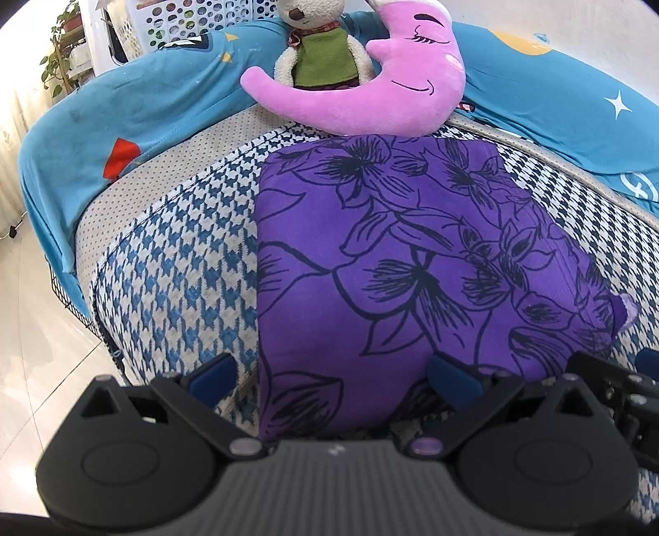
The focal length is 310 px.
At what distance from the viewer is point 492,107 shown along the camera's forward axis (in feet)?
1.277

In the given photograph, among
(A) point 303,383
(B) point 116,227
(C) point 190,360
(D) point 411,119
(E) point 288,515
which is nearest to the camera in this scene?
(E) point 288,515

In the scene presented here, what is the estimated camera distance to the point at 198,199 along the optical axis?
29.4cm

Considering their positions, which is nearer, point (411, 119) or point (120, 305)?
point (120, 305)

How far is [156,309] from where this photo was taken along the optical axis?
0.727ft

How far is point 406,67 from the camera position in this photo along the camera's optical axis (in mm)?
314

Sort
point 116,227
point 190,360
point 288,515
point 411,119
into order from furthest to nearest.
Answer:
point 411,119
point 116,227
point 190,360
point 288,515

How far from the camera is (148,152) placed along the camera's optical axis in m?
0.316

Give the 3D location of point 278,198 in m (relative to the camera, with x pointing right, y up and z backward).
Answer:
(-0.039, 0.057, -0.199)

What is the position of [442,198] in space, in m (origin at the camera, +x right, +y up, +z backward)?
(0.087, 0.069, -0.232)

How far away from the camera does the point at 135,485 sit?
38mm

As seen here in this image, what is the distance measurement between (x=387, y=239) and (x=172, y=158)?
1.029ft

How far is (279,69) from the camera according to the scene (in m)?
0.394

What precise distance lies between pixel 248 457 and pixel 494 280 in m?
0.187

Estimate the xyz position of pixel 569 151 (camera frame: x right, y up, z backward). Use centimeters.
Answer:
(35.8, 20.1, -33.5)

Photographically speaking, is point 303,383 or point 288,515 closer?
point 288,515

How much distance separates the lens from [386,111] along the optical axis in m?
0.322

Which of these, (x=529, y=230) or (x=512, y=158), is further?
(x=512, y=158)

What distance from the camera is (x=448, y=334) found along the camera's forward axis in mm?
158

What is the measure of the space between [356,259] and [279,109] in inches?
10.36

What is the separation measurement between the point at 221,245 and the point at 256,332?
0.088 meters

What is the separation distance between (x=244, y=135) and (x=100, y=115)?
0.201 m

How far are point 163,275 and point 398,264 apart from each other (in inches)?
7.74
